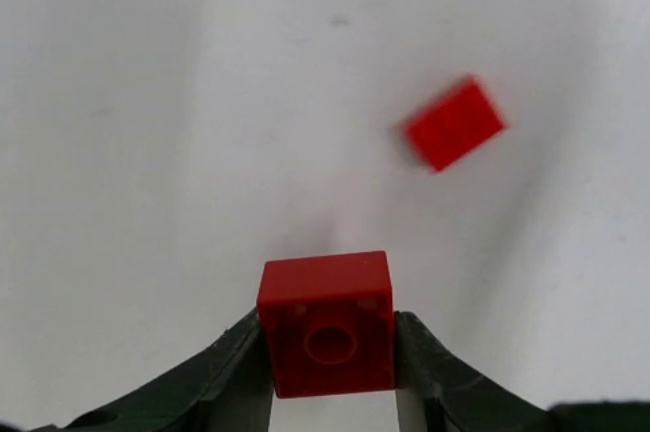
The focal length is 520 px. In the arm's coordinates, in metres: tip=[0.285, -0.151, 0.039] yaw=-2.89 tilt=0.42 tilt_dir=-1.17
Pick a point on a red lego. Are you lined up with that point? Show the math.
Red lego: at (325, 306)
Going straight down, the gripper lands at: (333, 320)
Error right in the image ≈ 0.000 m
Error up in the image ≈ 0.017 m
Image right, in the arm's axes = (cos(yaw), sin(yaw)) = (cos(-2.89), sin(-2.89)) = (-0.969, -0.249)
Image up, in the arm's axes = (-sin(yaw), cos(yaw)) = (0.249, -0.969)
Move = error right * image right + error up * image up = 0.000 * (-0.969, -0.249) + 0.017 * (0.249, -0.969) = (0.004, -0.016) m
New position = tip + move = (0.285, -0.151) + (0.004, -0.016) = (0.289, -0.167) m
Distance to move = sqrt(0.004^2 + (-0.016)^2) = 0.016 m
Lined up (within 0.02 m)? 0.016 < 0.02, so yes
